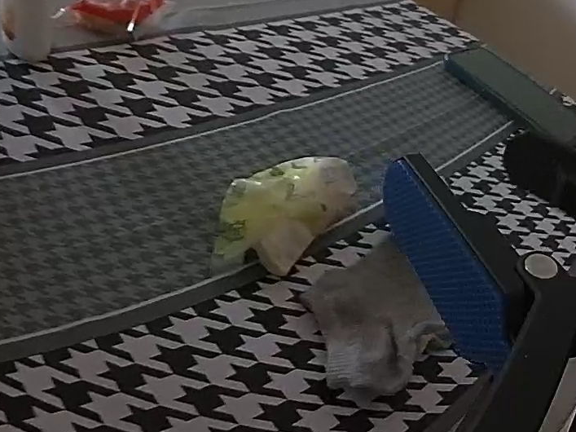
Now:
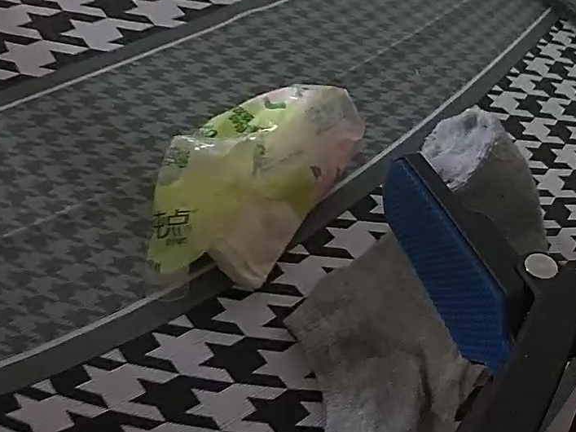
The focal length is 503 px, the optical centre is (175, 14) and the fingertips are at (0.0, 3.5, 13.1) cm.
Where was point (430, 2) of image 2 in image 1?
[414, 113]
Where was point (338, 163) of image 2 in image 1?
[338, 206]
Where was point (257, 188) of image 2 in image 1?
[288, 209]
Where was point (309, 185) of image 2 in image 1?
[319, 215]
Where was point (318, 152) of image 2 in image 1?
[325, 195]
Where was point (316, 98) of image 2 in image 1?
[326, 163]
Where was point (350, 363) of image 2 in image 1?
[343, 324]
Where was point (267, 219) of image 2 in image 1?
[292, 230]
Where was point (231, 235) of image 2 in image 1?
[271, 233]
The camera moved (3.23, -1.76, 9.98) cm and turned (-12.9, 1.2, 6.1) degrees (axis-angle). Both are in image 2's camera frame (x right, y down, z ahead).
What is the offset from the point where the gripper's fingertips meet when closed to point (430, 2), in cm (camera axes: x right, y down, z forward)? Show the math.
Same point in image 1: (414, 113)
Lens distortion: too large to triangulate
Estimated depth: about 27.4 cm
Right of the camera: about 15.3 cm
Down from the camera: about -0.7 cm
From the fingertips = (right, down, depth) - fingertips = (15.3, -0.7, 27.4) - (0.0, 3.5, 13.1) = (15.3, -4.2, 14.3) cm
Is that point where the fingertips would close? no
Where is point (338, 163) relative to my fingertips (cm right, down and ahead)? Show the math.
Same point in image 1: (338, 206)
Lens distortion: too large to triangulate
Estimated depth: about 17.0 cm
Right of the camera: about 5.9 cm
Down from the camera: about 5.4 cm
From the fingertips = (right, down, depth) - fingertips = (5.9, 5.4, 17.0) - (0.0, 3.5, 13.1) = (5.9, 1.9, 3.9) cm
Is that point where the fingertips would close? no
